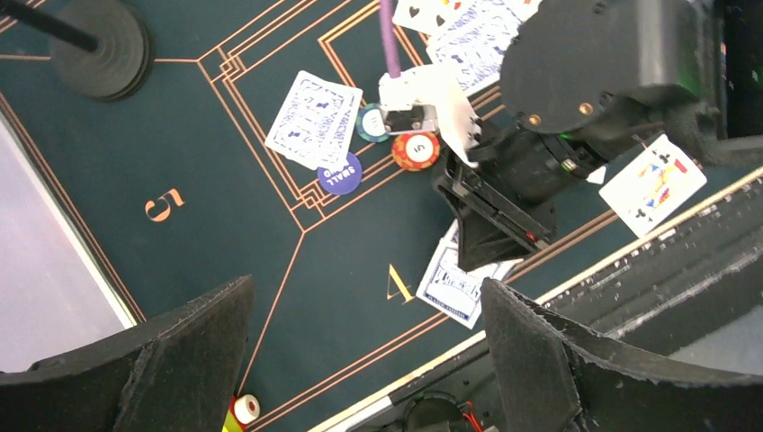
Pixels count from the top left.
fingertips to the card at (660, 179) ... 37.8 cm
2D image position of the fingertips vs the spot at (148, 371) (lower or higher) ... higher
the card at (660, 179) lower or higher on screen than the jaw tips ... higher
